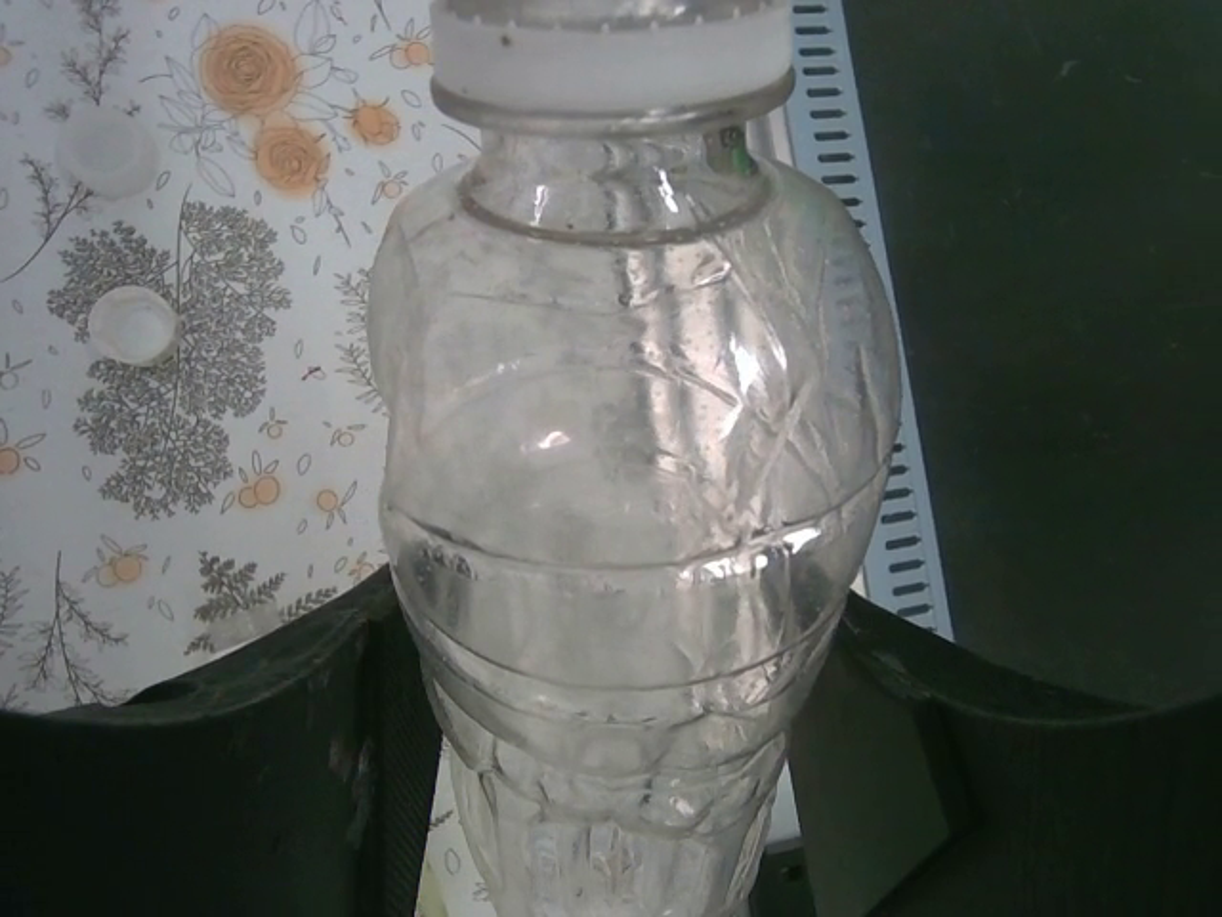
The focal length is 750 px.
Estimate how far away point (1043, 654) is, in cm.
36.3
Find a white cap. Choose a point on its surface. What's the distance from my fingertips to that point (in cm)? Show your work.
Where the fingertips would meet: at (610, 554), depth ~ 14.9 cm
White cap: at (107, 151), depth ~ 30.3 cm
Forward = object depth - fingertip depth = 30.3 - 14.9 = 15.4 cm
Right of the fingertips ~ -20.4 cm
Down from the fingertips ~ -14.5 cm
Straight-line distance = sqrt(forward**2 + right**2 + down**2) = sqrt(15.4**2 + (-20.4)**2 + (-14.5)**2) = 29.4 cm
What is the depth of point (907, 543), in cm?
35.4
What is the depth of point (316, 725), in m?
0.08
